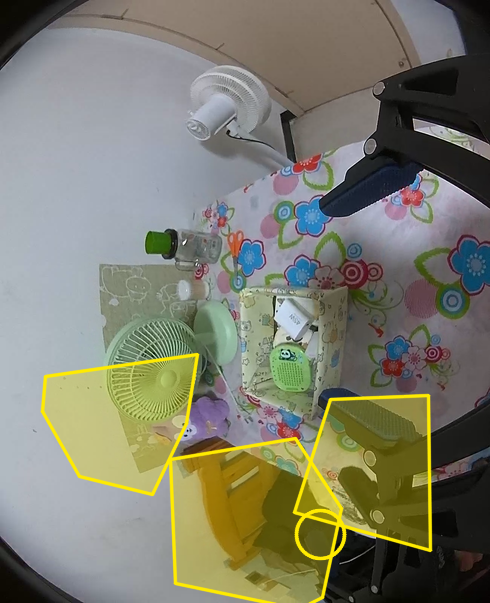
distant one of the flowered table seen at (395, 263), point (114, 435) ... Point (114, 435)
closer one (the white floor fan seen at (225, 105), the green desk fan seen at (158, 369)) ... The green desk fan
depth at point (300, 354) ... 38 cm
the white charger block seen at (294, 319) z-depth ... 38 cm
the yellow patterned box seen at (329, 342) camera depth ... 32 cm
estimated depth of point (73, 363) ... 42 cm
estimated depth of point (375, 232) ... 33 cm
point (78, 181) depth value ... 41 cm
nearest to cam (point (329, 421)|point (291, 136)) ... Point (329, 421)
